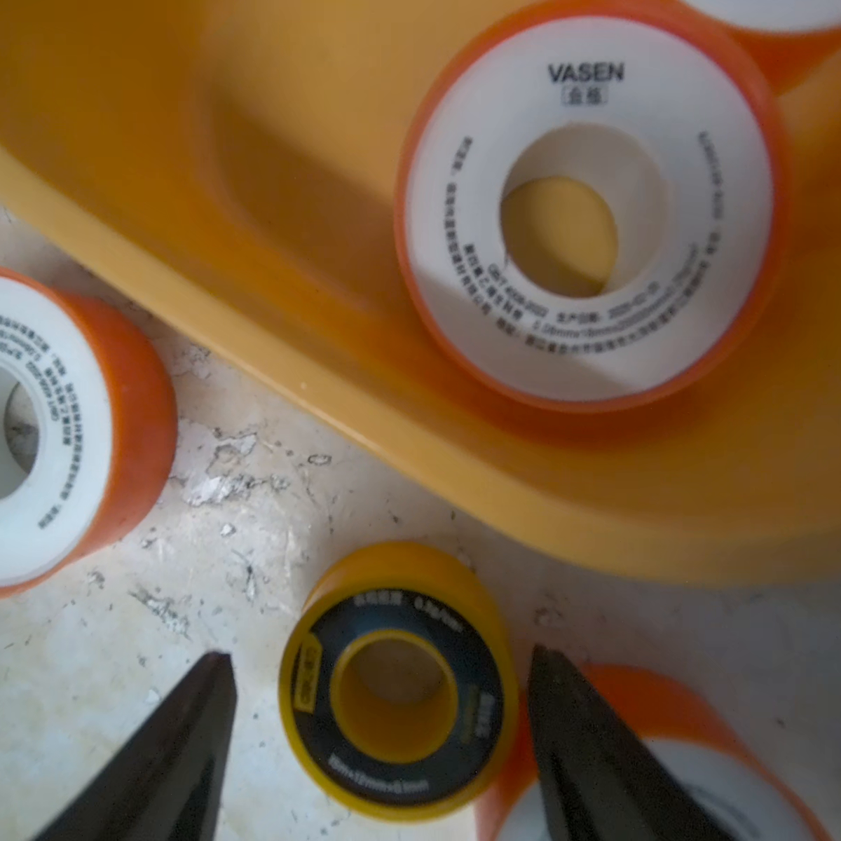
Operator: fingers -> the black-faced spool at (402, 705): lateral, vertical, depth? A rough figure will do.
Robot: right: 1 centimetre, down: 3 centimetres, forward: 1 centimetre
